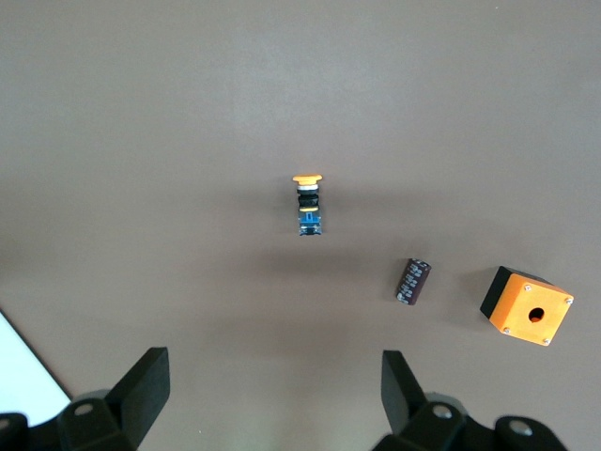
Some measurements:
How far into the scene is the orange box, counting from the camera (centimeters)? 47.7 cm
